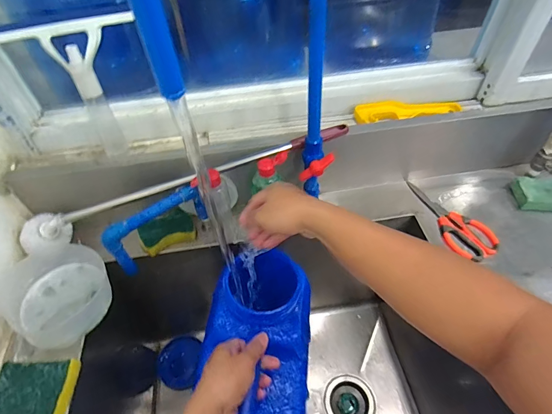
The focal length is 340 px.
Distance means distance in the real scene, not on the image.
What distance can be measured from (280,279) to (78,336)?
0.330 metres

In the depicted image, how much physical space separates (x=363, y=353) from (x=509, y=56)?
717 mm

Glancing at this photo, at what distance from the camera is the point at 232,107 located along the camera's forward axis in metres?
0.646

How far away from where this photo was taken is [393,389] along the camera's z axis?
31.83 inches

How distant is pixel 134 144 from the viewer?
0.641 meters

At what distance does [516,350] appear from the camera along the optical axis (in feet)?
0.829

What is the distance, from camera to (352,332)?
0.893 m

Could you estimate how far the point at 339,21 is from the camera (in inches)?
29.21

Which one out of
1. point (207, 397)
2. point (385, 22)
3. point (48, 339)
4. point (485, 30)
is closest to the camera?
point (207, 397)

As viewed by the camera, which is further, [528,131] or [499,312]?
[528,131]

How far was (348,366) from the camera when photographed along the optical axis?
850 millimetres

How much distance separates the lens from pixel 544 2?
53.6 cm

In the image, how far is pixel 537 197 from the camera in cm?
66.4

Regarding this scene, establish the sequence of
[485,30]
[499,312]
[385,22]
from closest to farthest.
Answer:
[499,312] → [485,30] → [385,22]

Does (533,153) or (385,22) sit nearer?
(533,153)

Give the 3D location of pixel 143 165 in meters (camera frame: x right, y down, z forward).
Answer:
(-0.223, -0.070, 0.578)

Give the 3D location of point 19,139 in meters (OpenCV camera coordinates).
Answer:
(-0.455, -0.119, 0.607)

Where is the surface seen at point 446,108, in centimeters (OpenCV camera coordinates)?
(32.7, -18.9, 65.7)

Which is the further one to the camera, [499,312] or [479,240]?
[479,240]

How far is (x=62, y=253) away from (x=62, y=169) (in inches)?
5.69

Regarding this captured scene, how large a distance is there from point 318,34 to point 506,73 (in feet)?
1.420

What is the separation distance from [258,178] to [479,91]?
1.603 ft

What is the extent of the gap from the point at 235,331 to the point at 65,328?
26.1cm
